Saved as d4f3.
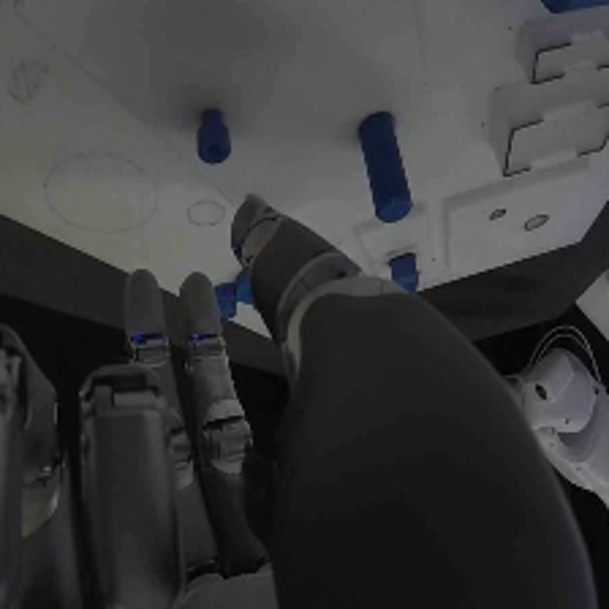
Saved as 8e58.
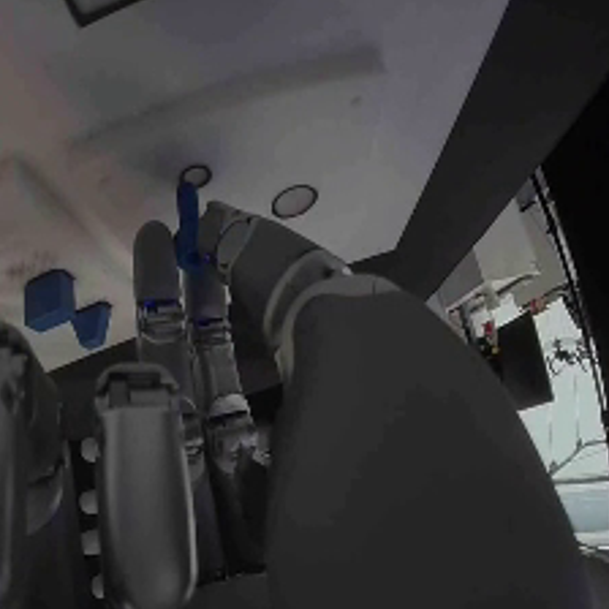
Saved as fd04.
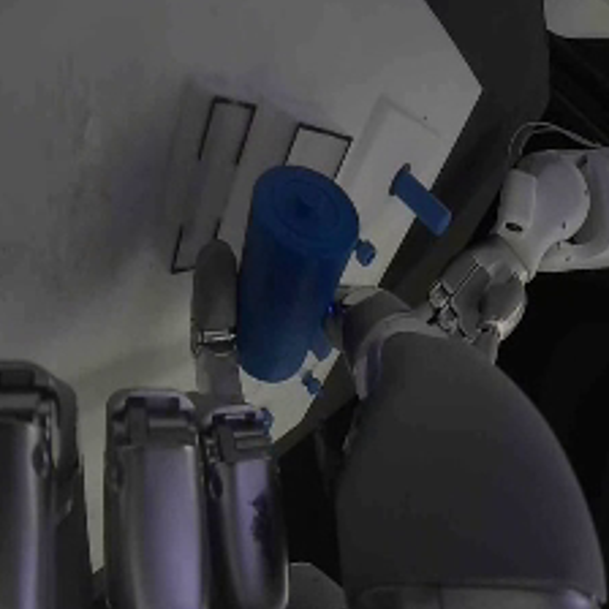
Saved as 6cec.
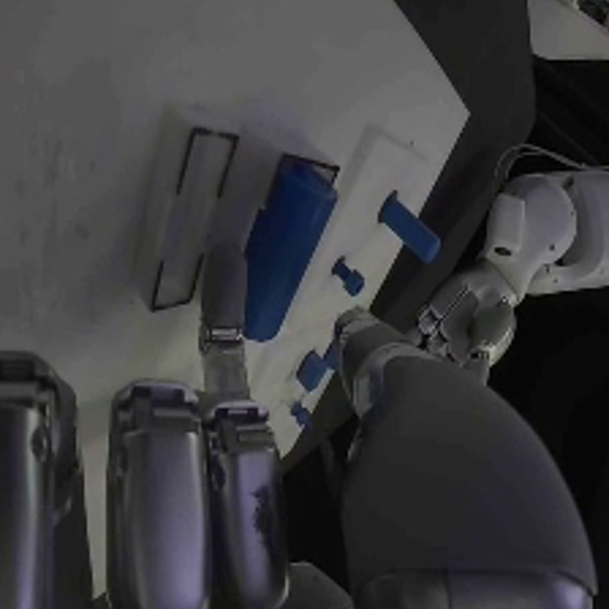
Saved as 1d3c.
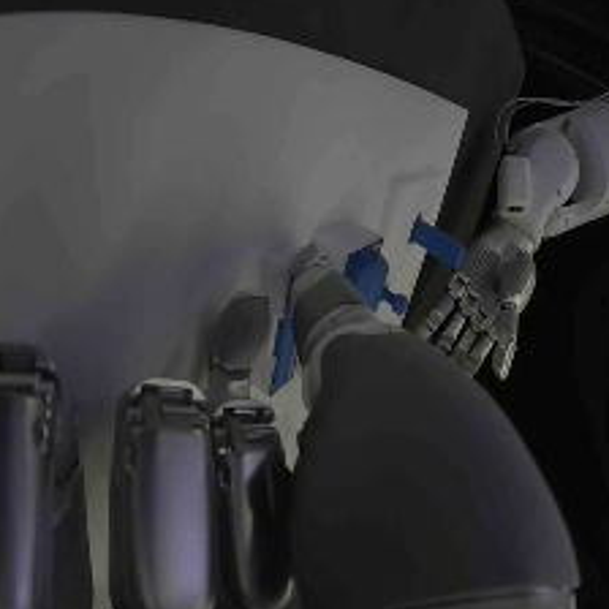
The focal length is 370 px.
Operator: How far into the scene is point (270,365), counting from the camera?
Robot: 6.6 in
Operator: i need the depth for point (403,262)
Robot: 12.2 in
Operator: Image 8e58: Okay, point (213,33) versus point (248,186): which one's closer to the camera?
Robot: point (213,33)
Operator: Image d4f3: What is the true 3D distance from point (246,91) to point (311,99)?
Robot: 1.0 in
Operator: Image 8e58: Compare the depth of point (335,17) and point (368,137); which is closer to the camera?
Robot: point (335,17)
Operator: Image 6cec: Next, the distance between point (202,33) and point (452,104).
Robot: 9.1 in
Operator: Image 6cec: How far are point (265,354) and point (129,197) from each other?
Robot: 5.9 in
